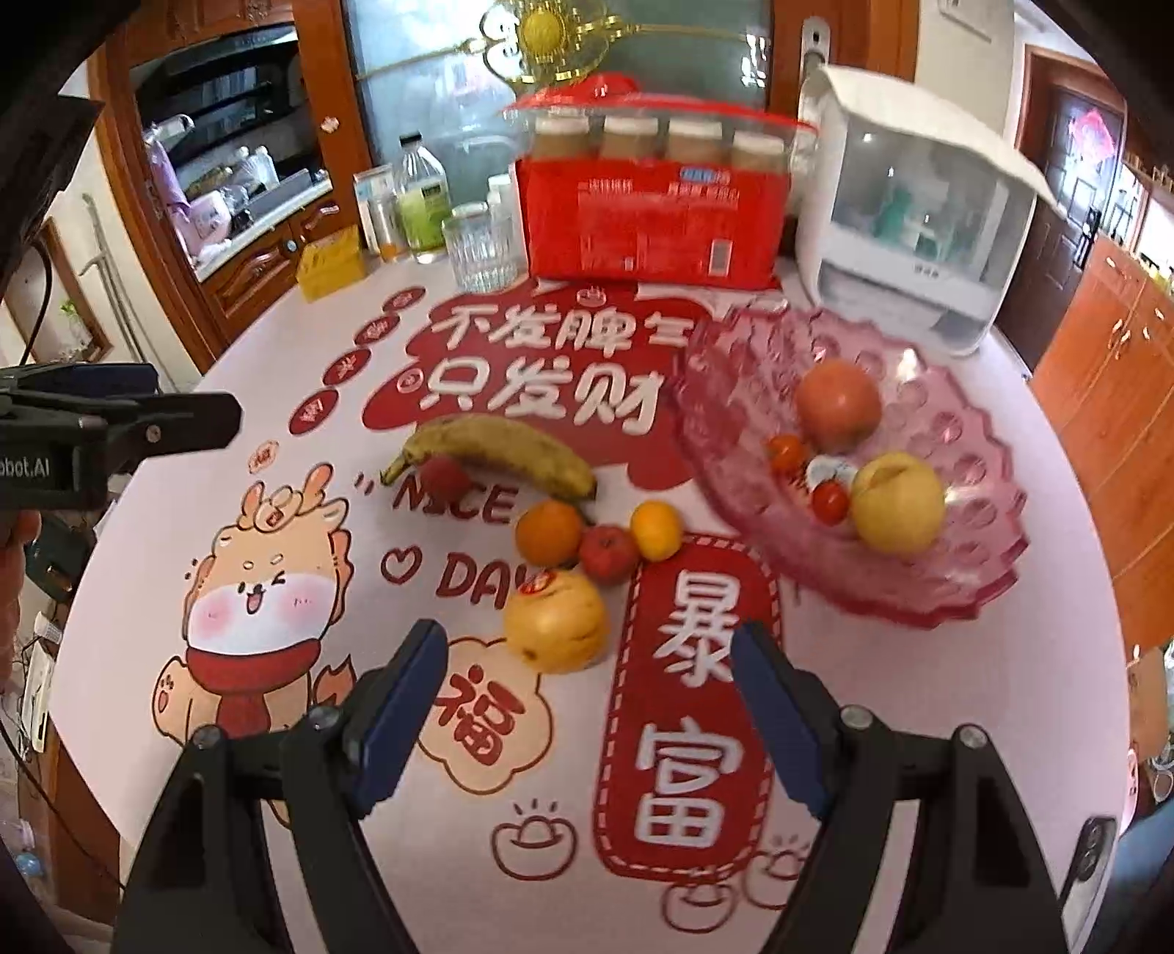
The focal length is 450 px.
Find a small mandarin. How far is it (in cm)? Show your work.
Pixel: (657, 530)
Edge pixels: (643, 502), (671, 556)
Span in the image = √((671 - 643)² + (556 - 502)²) = 61 px
Real span ≈ 3.6 cm
Depth = focal length · real span / span in the image = 450 · 3.6 / 61 = 26.6 cm
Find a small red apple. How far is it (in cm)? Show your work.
Pixel: (610, 552)
Edge pixels: (594, 526), (622, 583)
Span in the image = √((622 - 594)² + (583 - 526)²) = 64 px
Real span ≈ 3.6 cm
Depth = focal length · real span / span in the image = 450 · 3.6 / 64 = 25.3 cm
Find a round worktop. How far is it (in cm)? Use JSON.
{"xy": [918, 705], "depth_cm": 20.3}
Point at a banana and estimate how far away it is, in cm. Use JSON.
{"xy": [500, 453], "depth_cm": 29.2}
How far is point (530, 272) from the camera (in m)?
0.499
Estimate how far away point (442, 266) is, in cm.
53.6
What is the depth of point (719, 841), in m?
0.177
